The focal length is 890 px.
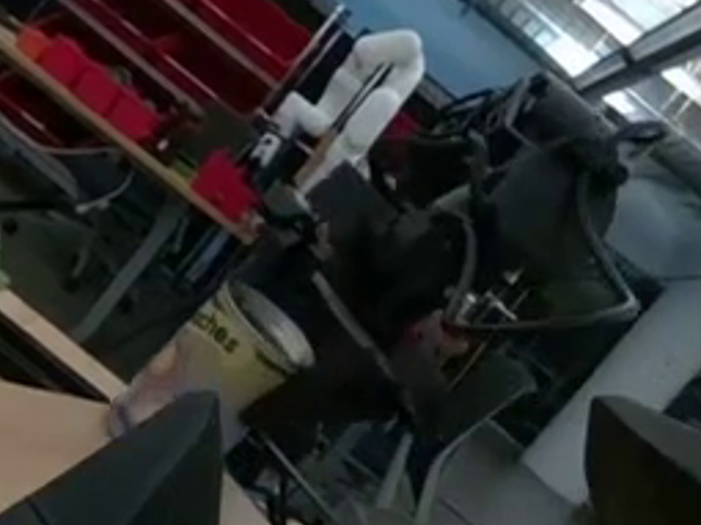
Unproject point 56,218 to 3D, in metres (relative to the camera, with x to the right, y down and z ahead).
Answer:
(-1.528, -0.226, 4.601)

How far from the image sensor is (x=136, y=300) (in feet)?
12.299

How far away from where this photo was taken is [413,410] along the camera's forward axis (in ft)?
1.521

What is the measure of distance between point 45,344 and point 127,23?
13.569ft

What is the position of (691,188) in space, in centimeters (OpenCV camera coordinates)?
(201.6, -43.6, 531.6)

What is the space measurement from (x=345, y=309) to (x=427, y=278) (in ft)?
0.165

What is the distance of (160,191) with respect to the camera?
3.819 metres

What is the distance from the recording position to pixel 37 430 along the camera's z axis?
1.404 feet

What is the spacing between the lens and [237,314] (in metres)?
0.484

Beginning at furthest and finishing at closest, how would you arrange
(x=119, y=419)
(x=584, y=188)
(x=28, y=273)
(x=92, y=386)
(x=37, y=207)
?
(x=37, y=207), (x=28, y=273), (x=92, y=386), (x=119, y=419), (x=584, y=188)

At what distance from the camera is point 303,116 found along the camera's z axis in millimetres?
3011

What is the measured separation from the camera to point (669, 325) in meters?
5.363

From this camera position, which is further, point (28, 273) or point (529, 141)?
point (28, 273)

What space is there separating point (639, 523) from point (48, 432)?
388 millimetres

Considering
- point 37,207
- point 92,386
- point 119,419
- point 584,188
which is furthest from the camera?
point 37,207

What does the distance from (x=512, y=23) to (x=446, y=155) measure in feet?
14.675

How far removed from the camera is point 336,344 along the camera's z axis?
48.0cm

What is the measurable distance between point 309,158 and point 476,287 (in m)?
2.648

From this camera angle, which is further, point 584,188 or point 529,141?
point 529,141

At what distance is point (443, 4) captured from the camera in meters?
5.211

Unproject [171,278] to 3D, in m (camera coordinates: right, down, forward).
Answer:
(-0.767, 0.073, 3.806)

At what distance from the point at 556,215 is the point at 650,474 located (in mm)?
371
